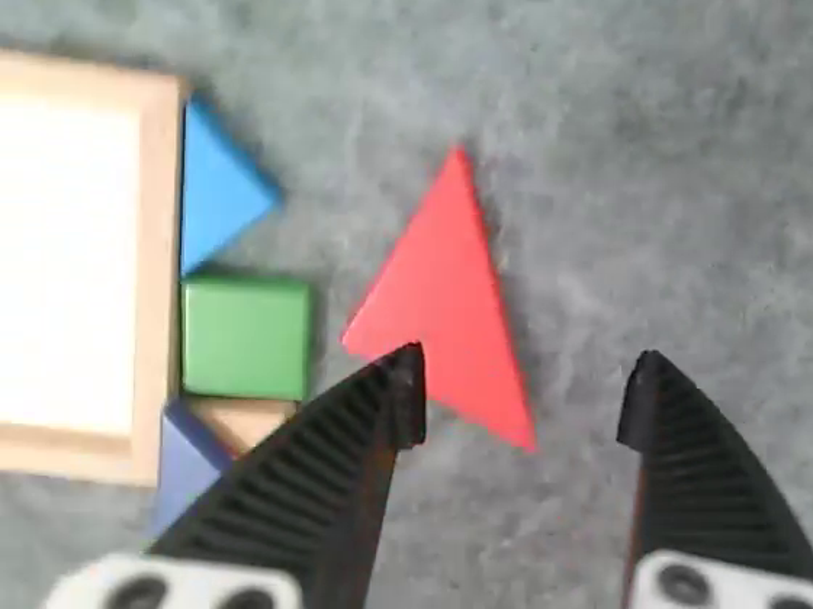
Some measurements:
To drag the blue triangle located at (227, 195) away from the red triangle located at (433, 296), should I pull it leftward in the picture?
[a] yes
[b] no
a
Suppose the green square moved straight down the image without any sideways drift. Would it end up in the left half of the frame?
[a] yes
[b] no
a
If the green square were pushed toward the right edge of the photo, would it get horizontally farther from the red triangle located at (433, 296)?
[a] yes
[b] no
b
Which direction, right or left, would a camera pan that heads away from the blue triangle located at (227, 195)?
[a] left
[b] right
b
